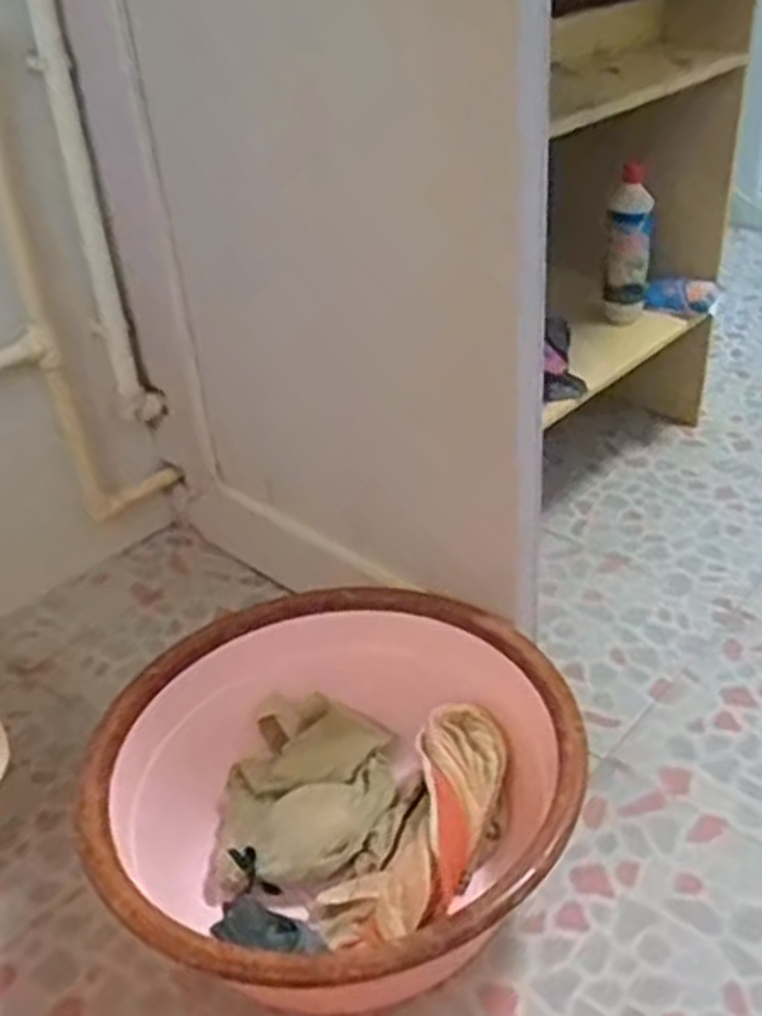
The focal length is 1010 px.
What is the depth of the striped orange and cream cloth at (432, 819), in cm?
89.9
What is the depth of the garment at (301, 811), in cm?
95.1
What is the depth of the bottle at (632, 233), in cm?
134.9
